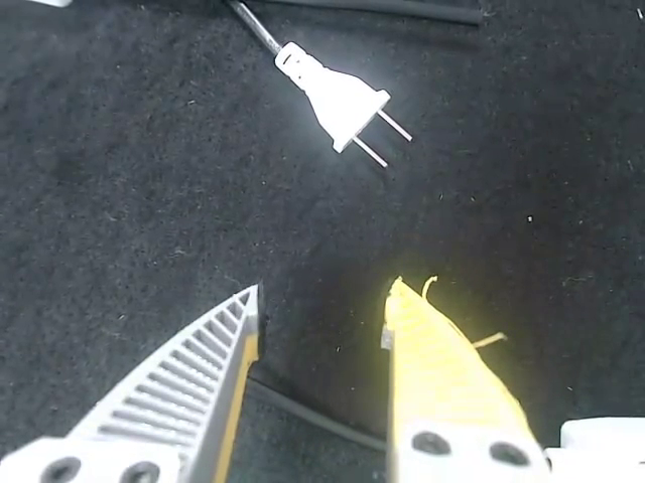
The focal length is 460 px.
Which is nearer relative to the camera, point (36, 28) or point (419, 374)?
point (419, 374)

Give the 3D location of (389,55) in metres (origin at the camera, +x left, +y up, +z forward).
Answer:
(-0.030, 0.068, 0.175)

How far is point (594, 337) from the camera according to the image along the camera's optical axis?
0.538 ft

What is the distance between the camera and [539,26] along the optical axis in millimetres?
179

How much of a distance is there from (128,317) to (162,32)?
0.106 metres

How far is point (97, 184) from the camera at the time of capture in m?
0.166

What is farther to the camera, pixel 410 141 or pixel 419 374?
pixel 410 141

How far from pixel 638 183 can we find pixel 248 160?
14.6 centimetres

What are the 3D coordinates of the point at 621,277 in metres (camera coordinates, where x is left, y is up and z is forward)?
(-0.113, -0.016, 0.167)

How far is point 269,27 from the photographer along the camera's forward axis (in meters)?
0.175

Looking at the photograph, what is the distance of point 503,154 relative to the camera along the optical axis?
17.1 cm

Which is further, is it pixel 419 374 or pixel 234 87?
pixel 234 87

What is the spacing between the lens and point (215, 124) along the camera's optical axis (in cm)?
17.0

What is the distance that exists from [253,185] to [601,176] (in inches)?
5.09

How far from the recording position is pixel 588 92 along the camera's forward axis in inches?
6.92

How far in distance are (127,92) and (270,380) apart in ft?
0.384

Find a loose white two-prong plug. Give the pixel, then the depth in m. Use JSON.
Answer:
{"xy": [338, 101], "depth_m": 0.168}

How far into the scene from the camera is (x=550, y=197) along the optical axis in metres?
0.170
